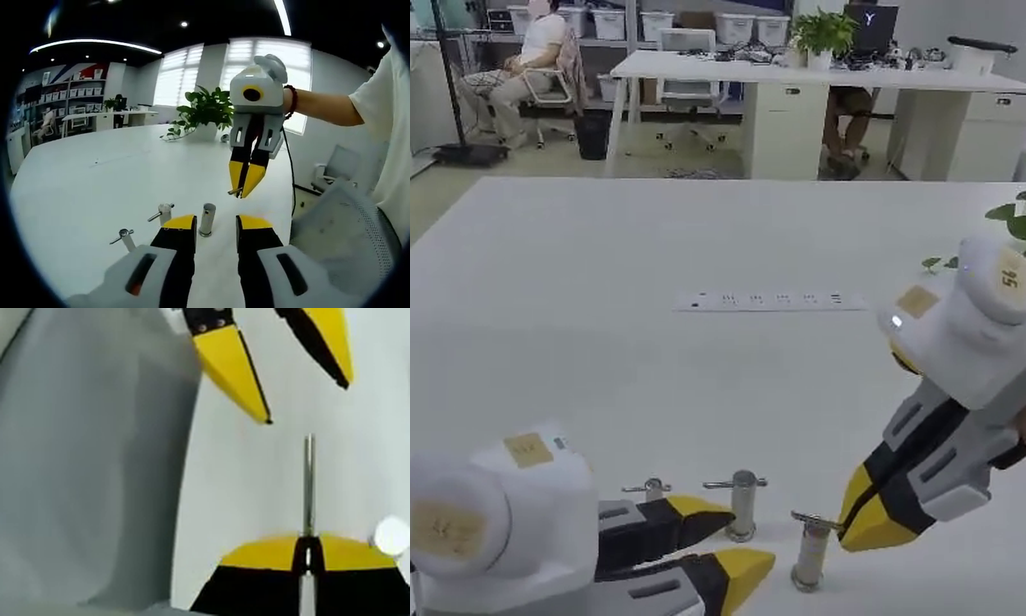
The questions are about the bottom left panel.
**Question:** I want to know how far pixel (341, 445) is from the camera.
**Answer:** about 23.1 centimeters

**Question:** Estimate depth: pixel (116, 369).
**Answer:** about 29.9 centimeters

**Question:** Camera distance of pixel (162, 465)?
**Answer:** about 33.0 centimeters

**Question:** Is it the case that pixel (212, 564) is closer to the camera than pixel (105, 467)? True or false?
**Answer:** true

